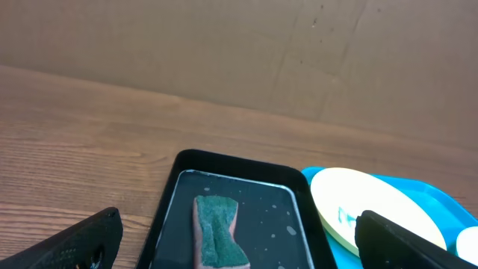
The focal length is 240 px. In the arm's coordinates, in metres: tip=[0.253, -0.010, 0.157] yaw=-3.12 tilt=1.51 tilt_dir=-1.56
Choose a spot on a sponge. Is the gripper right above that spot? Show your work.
Sponge: pixel (217, 232)
Going straight down, the gripper lands: below the picture
Error right in the picture ≈ 0.009 m
Error up in the picture ≈ 0.104 m
Picture right, in the arm's axes = (cos(yaw), sin(yaw)) = (cos(-3.12), sin(-3.12)) = (-1.000, -0.022)
Picture up, in the arm's axes = (-sin(yaw), cos(yaw)) = (0.022, -1.000)
Move = error right · picture right + error up · picture up = 0.009 · (-1.000, -0.022) + 0.104 · (0.022, -1.000) = (-0.007, -0.104) m
Target = tip + move = (0.253, -0.010) + (-0.007, -0.104) = (0.246, -0.114) m
Length of the move = √((-0.007)² + (-0.104)²) = 0.104 m
Lined up (within 0.02 m)? 0.104 ≥ 0.02, so no
